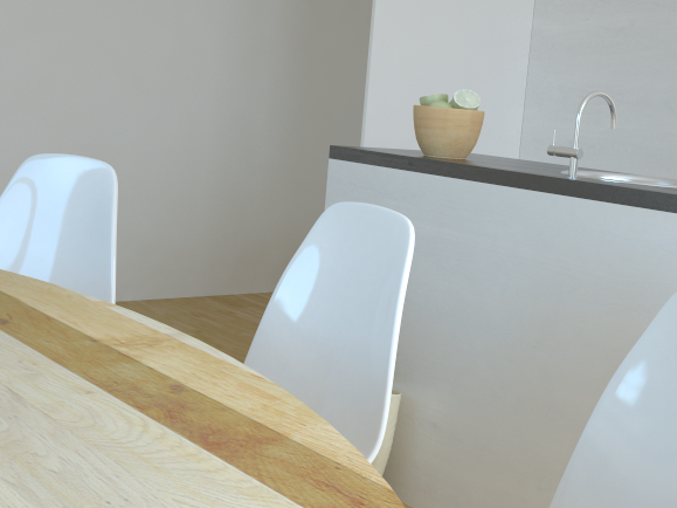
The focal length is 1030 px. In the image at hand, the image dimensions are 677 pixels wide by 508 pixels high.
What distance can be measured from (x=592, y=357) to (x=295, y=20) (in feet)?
12.1

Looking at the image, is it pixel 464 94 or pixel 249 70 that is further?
pixel 249 70

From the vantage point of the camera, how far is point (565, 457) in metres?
2.42

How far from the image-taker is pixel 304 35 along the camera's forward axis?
5.67m

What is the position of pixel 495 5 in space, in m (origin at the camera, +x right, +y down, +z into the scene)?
(0.71, -1.13, 4.64)

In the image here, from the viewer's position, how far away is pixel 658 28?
425cm

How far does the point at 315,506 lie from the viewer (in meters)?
0.92

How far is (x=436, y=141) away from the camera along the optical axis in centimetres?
287

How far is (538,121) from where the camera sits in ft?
15.7

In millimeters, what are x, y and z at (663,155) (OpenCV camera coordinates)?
(1365, -415, 4247)

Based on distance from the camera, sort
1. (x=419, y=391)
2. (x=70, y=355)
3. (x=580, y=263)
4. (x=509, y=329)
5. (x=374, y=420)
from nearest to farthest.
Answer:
(x=70, y=355)
(x=374, y=420)
(x=580, y=263)
(x=509, y=329)
(x=419, y=391)

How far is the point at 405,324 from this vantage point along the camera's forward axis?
9.38 ft

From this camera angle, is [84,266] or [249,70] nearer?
[84,266]

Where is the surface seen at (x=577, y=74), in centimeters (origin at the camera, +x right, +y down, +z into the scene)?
(108, -81, 460)

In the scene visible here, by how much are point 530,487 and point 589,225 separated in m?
0.66

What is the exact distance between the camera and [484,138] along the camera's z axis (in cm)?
473

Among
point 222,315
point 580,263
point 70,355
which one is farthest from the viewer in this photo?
point 222,315

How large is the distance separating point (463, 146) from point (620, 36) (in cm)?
187

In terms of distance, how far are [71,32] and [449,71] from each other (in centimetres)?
177

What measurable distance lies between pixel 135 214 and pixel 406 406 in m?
2.73

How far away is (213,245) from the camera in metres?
5.54

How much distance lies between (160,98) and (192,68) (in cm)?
23

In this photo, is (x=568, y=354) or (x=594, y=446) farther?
(x=568, y=354)
